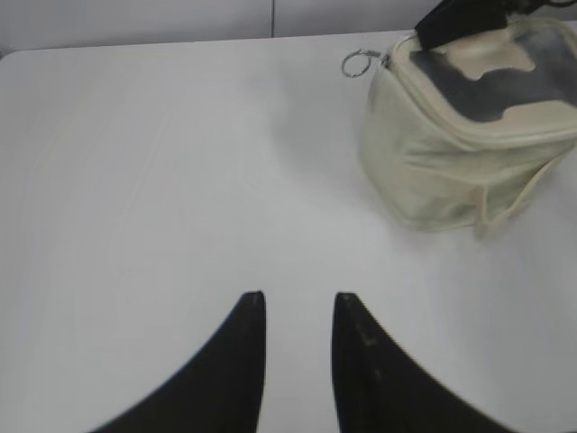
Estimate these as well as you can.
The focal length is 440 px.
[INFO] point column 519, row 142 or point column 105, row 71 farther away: point column 105, row 71
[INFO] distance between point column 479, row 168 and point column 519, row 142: 4.2 cm
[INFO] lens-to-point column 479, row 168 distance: 37.0 cm
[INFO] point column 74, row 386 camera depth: 33.6 cm
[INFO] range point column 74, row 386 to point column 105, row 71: 40.9 cm
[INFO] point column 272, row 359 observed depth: 35.3 cm
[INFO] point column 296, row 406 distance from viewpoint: 33.2 cm
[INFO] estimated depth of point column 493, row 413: 33.5 cm
